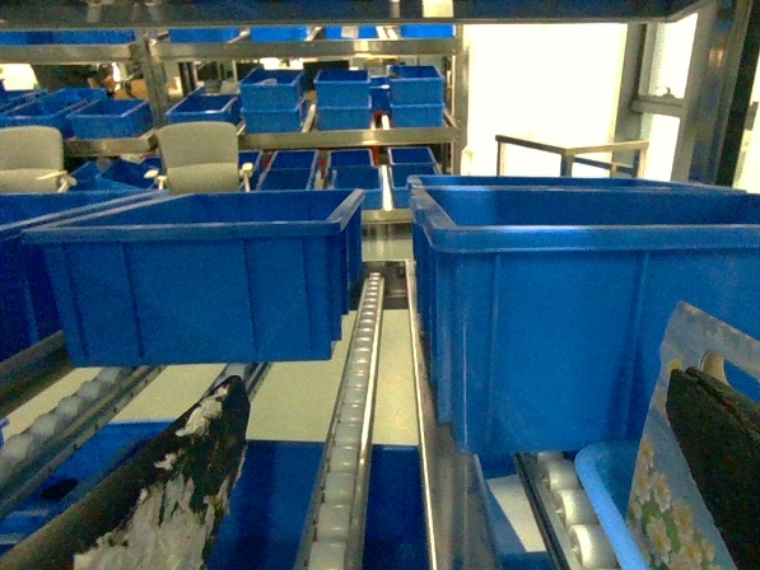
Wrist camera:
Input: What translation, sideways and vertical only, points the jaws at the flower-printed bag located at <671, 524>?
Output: 12.9cm to the right and 18.6cm down, then it's aligned.
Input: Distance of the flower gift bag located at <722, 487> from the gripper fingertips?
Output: My estimate: 4.8cm.
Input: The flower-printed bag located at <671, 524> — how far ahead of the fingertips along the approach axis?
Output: 9.2cm along the approach axis.
